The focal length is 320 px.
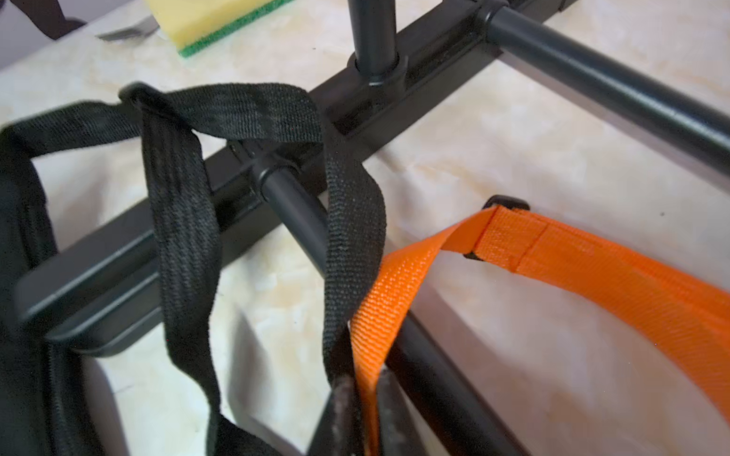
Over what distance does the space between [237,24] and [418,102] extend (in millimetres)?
182

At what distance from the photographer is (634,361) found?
0.427 ft

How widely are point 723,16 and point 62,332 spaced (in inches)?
16.21

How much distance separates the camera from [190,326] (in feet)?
0.39

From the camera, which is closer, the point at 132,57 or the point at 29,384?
the point at 29,384

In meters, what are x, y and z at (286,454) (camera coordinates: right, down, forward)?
(-0.030, 0.081, 0.126)

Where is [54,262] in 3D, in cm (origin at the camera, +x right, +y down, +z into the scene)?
(-13.2, 1.3, 13.5)

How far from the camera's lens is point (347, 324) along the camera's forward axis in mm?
98

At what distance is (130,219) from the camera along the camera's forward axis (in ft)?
0.46

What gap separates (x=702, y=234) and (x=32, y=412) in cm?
29.6

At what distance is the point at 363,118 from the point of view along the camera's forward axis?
0.571 feet

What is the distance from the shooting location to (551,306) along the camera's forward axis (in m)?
0.14

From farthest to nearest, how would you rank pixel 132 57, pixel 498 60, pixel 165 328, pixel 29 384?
1. pixel 132 57
2. pixel 498 60
3. pixel 29 384
4. pixel 165 328

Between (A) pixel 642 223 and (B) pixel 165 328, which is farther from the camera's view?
(A) pixel 642 223

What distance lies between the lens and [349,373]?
0.318 ft

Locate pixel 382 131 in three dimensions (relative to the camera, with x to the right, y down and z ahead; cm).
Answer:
(1.0, -5.3, 18.4)

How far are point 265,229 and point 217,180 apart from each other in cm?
3.4

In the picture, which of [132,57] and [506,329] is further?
[132,57]

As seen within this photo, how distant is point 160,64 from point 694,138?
350 millimetres

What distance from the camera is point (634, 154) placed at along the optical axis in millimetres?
168

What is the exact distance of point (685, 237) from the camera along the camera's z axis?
0.15 meters

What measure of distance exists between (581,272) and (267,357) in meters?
0.14

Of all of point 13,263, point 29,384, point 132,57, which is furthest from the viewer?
point 132,57
